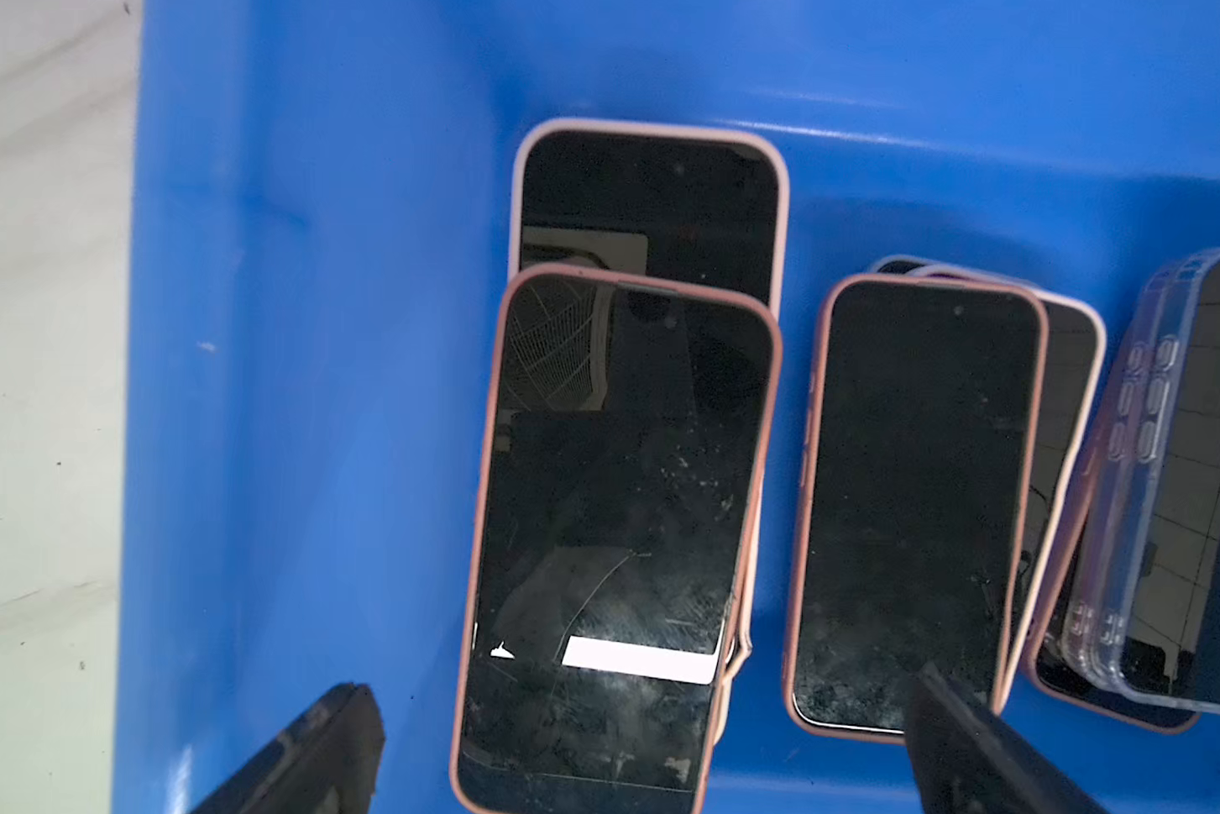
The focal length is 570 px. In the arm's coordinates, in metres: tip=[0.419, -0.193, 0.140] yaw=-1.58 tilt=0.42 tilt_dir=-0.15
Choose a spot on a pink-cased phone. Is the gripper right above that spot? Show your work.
Pink-cased phone: at (611, 557)
Where the gripper would land: (605, 570)
Gap right in the picture: about 0.002 m
Gap up in the picture: about 0.003 m
Picture right, in the arm's axes = (cos(yaw), sin(yaw)) = (cos(-1.58), sin(-1.58)) = (-0.009, -1.000)
Picture up, in the arm's axes = (-sin(yaw), cos(yaw)) = (1.000, -0.009)
Move = gap right * picture right + gap up * picture up = 0.002 * (-0.009, -1.000) + 0.003 * (1.000, -0.009) = (0.003, -0.002) m
Target = tip + move = (0.419, -0.193) + (0.003, -0.002) = (0.422, -0.195) m
Distance to move = sqrt(0.003^2 + (-0.002)^2) = 0.004 m
Lined up (within 0.02 m)? 0.004 < 0.02, so yes
